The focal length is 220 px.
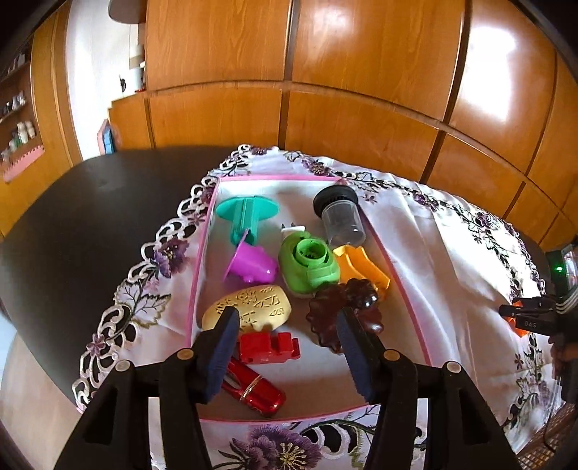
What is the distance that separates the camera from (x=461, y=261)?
0.276 meters

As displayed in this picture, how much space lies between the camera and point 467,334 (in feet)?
0.615

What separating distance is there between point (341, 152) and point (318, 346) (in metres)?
0.450

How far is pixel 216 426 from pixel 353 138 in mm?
549

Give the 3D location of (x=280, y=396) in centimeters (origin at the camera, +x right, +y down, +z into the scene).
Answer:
(-0.4, 9.7, 12.8)

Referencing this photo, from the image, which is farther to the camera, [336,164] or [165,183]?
[336,164]

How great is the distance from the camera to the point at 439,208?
375 millimetres

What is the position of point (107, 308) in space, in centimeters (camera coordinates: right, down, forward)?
(-19.4, 6.0, 17.6)

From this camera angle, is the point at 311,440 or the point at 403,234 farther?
the point at 403,234

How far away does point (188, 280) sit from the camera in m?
0.213

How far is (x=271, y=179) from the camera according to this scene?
309 mm

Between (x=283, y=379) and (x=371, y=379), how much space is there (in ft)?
0.359

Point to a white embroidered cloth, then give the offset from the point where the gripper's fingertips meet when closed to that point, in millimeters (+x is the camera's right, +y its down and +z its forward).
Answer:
[451, 260], offset (251, -23, 142)

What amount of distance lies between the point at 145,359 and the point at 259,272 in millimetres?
132

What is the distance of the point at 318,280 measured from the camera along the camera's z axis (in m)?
0.185

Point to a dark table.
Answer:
(90, 216)

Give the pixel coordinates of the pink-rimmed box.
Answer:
[404,289]

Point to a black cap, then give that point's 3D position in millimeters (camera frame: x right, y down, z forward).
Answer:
[333, 195], at (53, -66, 247)

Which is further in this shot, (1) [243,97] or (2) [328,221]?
(1) [243,97]

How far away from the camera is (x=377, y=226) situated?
0.298 metres

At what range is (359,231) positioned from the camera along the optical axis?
22.6cm

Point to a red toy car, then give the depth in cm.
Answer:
(260, 349), 14.2 cm
